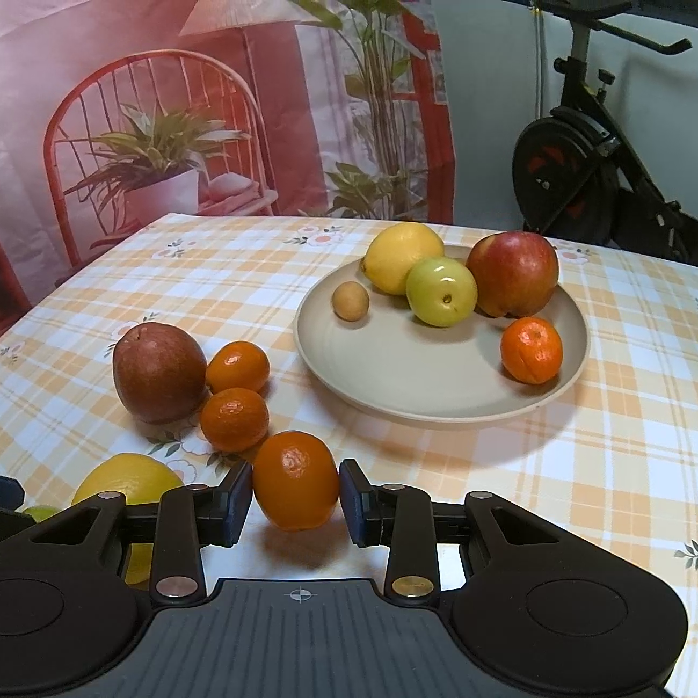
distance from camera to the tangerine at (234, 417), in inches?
8.1
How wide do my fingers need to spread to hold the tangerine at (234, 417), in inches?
1.5
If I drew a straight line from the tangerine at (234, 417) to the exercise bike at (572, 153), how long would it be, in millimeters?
1260
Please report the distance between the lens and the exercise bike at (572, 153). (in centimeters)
84.0
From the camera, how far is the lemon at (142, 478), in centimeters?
15.9
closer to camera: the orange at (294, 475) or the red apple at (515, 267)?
orange
